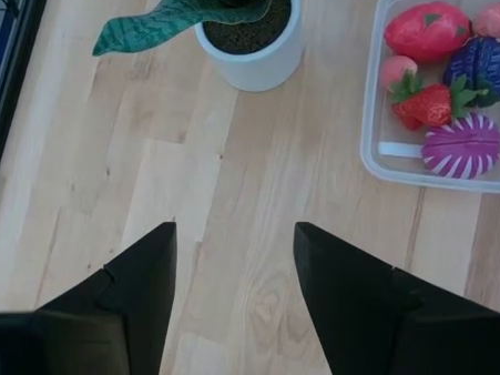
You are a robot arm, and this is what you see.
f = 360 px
Find: distance between gripper tips and the tupperware at (447,87). (in millimeters) Reply in plain English. -> Estimated at 274 millimeters.
What's the straight-line gap from fingertip to the strawberry at (425,104) in millimeters? Reply in plain English. -> Looks like 255 millimeters.
From the tips of the fingers, how far is it to the pink-purple ball at (463,151) in millimeters? Reply in plain English. -> Something like 259 millimeters.
